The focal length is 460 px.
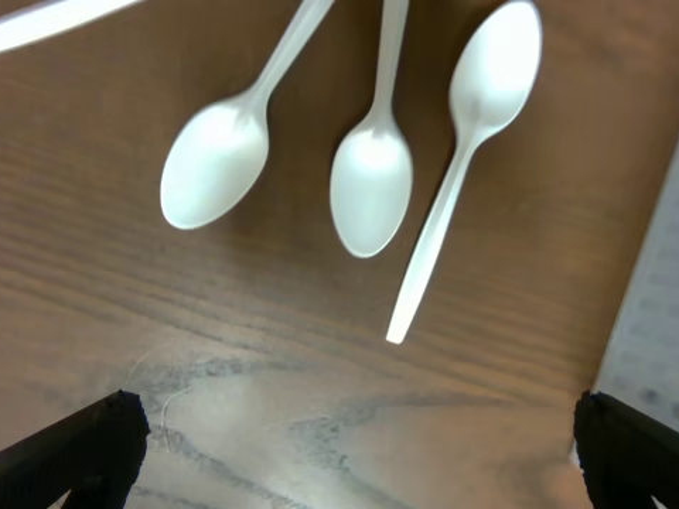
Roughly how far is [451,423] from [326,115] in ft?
0.542

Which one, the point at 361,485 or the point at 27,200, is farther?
the point at 361,485

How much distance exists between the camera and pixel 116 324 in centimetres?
21.2

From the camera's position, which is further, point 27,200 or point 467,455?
point 467,455

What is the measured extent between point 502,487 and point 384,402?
8.1 centimetres

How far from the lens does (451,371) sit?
230 mm

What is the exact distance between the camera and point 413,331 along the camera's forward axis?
0.744ft

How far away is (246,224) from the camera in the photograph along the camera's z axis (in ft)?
0.706

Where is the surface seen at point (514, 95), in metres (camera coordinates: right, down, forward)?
(0.084, -0.076, 0.217)

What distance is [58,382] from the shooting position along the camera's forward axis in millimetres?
212

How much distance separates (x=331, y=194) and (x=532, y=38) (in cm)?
12.2

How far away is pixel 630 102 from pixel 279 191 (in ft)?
0.610

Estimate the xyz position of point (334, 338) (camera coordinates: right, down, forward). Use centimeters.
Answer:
(-0.2, 4.1, 22.3)

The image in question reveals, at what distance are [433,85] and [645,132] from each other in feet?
0.383

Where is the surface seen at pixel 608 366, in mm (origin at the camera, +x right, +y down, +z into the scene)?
(141, 59, 234)

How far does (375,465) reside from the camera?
230mm

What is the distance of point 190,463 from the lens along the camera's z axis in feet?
0.722

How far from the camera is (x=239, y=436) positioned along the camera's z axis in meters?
0.222

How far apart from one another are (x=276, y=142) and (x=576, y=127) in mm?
151

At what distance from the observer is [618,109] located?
0.757 feet

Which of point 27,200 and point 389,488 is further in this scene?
point 389,488
